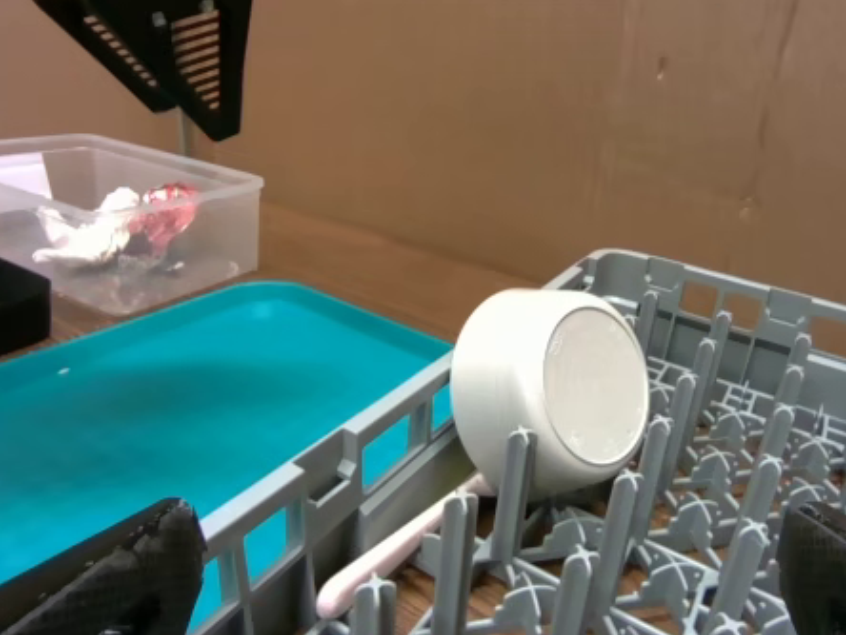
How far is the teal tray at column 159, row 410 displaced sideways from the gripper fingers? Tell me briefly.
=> 229mm left, roughly.
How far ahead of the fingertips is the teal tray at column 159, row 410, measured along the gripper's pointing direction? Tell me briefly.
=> 280mm along the approach axis.
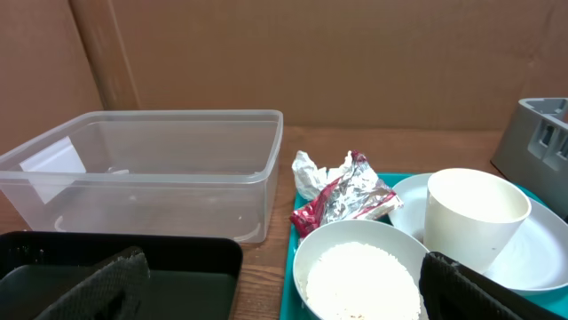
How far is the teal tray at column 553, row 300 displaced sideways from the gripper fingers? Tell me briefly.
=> 238mm right, roughly.
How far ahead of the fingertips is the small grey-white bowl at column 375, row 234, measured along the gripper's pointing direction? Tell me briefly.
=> 153mm along the approach axis.
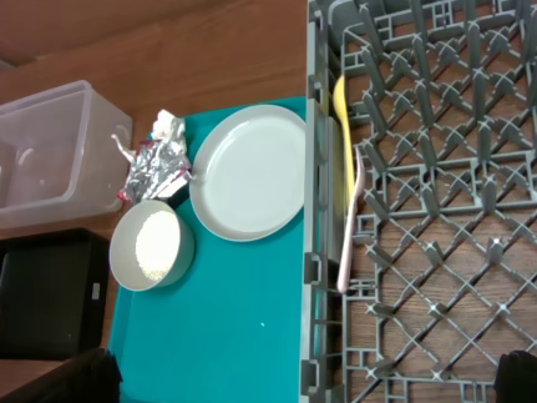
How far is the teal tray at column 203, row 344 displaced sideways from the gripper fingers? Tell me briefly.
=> 132mm left, roughly.
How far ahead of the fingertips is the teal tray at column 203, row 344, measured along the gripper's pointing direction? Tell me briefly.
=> 325mm along the approach axis.
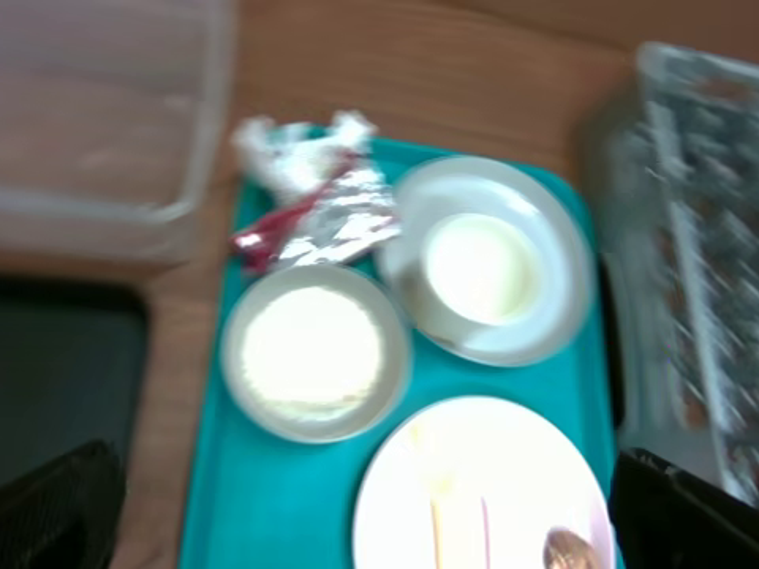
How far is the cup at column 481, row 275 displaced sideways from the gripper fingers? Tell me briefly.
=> 74mm right, roughly.
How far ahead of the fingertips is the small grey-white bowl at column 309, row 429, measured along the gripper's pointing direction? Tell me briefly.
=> 201mm along the approach axis.
